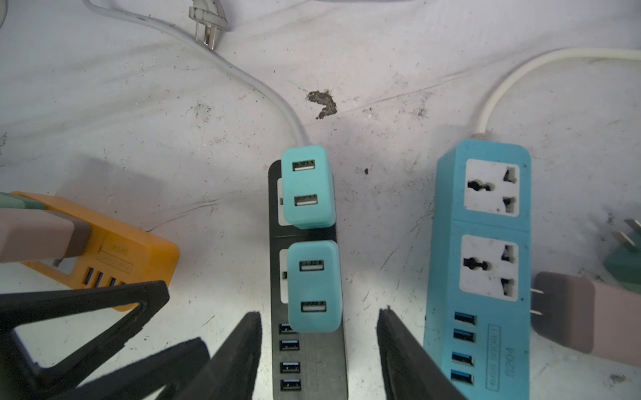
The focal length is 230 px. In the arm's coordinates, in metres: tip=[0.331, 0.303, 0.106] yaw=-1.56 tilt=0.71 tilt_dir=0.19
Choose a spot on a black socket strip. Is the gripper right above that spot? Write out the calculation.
Black socket strip: at (312, 363)
Spot straight below the gripper: (318, 311)
Gap right in the image ~ -0.010 m
Gap up in the image ~ -0.040 m
Image right, in the arm's axes = (cos(yaw), sin(yaw)) = (cos(-1.56), sin(-1.56)) = (0.011, -1.000)
Image up, in the arm's axes = (-sin(yaw), cos(yaw)) = (1.000, 0.011)
Move = gap right * image right + gap up * image up = -0.010 * (0.011, -1.000) + (-0.040) * (1.000, 0.011) = (-0.040, 0.010) m
Target = tip + move = (0.331, 0.303) + (-0.040, 0.010) = (0.291, 0.313) m
Distance to move = sqrt((-0.040)**2 + 0.010**2) = 0.041 m
Lined up (within 0.02 m)? 0.041 >= 0.02, so no
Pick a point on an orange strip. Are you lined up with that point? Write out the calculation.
Orange strip: at (114, 249)
Spot straight below the gripper: (318, 311)
Gap right in the image ~ -0.168 m
Gap up in the image ~ 0.029 m
Image right, in the arm's axes = (cos(yaw), sin(yaw)) = (cos(-1.56), sin(-1.56)) = (0.011, -1.000)
Image up, in the arm's axes = (-sin(yaw), cos(yaw)) = (1.000, 0.011)
Move = gap right * image right + gap up * image up = -0.168 * (0.011, -1.000) + 0.029 * (1.000, 0.011) = (0.027, 0.168) m
Target = tip + move = (0.331, 0.303) + (0.027, 0.168) = (0.358, 0.471) m
Distance to move = sqrt(0.027**2 + 0.168**2) = 0.170 m
Lined up (within 0.02 m)? 0.170 >= 0.02, so no
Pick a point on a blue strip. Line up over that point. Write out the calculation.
Blue strip: at (481, 277)
Spot straight below the gripper: (318, 311)
Gap right in the image ~ 0.098 m
Gap up in the image ~ 0.010 m
Image right, in the arm's axes = (cos(yaw), sin(yaw)) = (cos(-1.56), sin(-1.56)) = (0.011, -1.000)
Image up, in the arm's axes = (-sin(yaw), cos(yaw)) = (1.000, 0.011)
Move = gap right * image right + gap up * image up = 0.098 * (0.011, -1.000) + 0.010 * (1.000, 0.011) = (0.011, -0.098) m
Target = tip + move = (0.331, 0.303) + (0.011, -0.098) = (0.342, 0.205) m
Distance to move = sqrt(0.011**2 + (-0.098)**2) = 0.099 m
Lined up to begin with (within 0.02 m)? 0.099 >= 0.02, so no
